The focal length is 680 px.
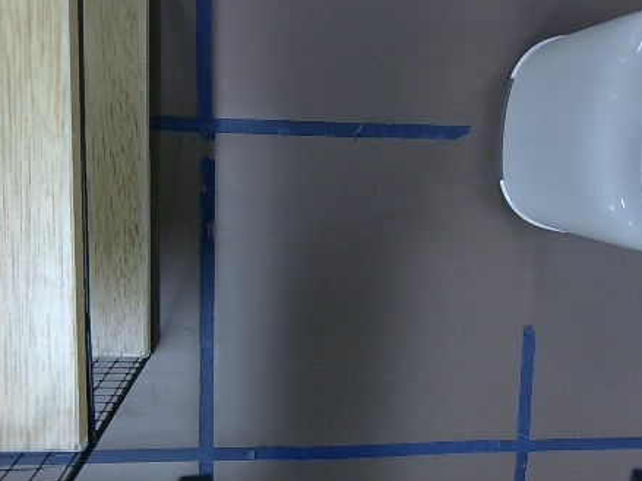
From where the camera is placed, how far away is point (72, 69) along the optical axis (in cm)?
28.5

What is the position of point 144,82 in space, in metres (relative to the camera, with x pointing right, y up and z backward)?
(-0.114, 0.103, -0.449)

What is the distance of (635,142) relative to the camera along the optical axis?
1.060 feet

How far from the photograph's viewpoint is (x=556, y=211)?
400 millimetres

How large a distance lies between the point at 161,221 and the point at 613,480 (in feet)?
1.311

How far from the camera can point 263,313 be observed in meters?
0.488

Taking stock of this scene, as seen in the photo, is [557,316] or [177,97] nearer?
[177,97]

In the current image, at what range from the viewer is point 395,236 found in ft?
1.596

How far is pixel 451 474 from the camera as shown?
0.513 m

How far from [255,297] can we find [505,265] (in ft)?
0.604

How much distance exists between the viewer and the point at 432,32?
0.468m

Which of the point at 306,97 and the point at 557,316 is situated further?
the point at 557,316

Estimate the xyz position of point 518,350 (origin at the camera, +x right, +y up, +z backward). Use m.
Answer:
(0.149, -0.083, -0.503)

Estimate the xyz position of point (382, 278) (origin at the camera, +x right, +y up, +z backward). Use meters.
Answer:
(0.045, -0.028, -0.490)

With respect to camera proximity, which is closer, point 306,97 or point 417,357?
point 306,97

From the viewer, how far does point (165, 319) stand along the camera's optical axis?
1.587ft

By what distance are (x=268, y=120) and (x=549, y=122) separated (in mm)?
187

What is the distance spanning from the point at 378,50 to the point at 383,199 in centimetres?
10.3

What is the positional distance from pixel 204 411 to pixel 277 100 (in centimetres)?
22.8

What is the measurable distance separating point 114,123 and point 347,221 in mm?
168

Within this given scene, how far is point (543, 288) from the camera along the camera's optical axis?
498mm
